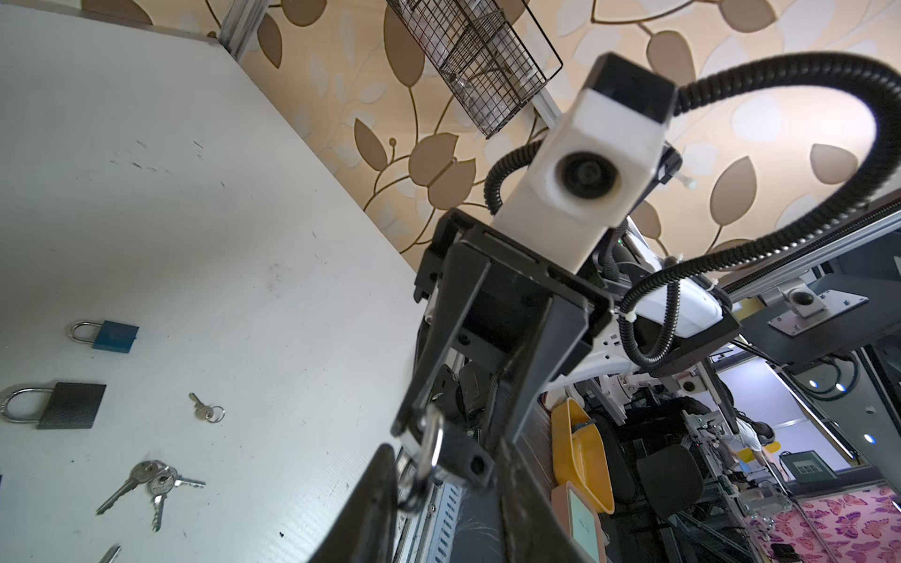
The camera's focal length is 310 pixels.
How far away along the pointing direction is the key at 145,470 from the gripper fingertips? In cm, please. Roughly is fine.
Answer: About 11 cm along the axis.
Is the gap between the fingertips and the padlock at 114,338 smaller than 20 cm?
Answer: No
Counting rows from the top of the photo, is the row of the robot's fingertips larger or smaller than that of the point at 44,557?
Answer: The row number is smaller for the robot's fingertips.
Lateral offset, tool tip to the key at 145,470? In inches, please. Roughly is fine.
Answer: Roughly 10 in to the left for the key at 145,470.
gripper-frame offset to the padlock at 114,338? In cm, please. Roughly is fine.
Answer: In the end effector's own frame, reaching the padlock at 114,338 takes a move of 30 cm to the left, 8 cm down and 18 cm forward.
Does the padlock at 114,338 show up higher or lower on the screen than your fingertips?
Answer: In the image, the padlock at 114,338 appears higher than the fingertips.
